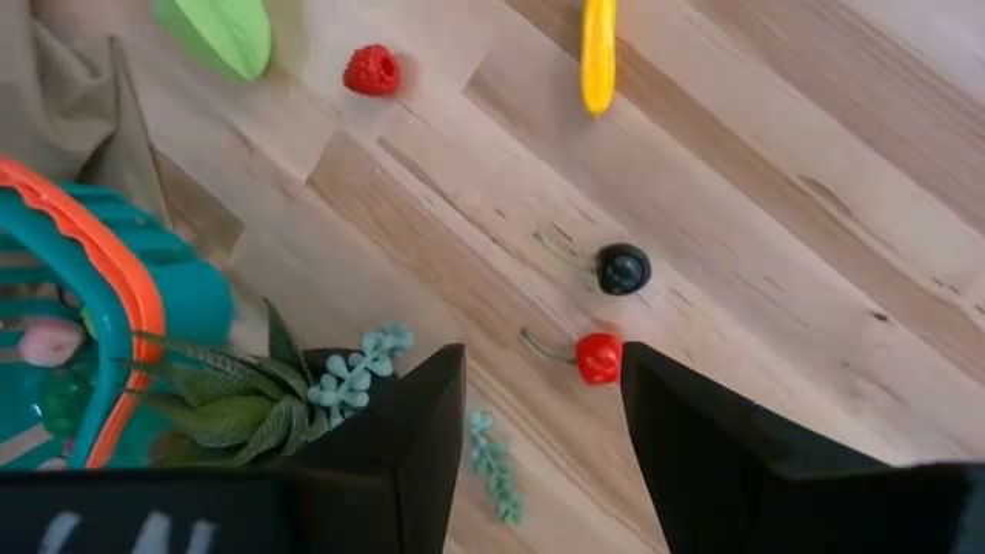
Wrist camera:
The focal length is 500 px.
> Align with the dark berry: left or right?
That's right.
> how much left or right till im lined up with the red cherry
3.5 centimeters right.
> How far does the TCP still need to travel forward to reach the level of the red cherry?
11.2 centimeters along the approach axis.
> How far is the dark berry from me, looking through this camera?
Its depth is about 21.8 centimeters.
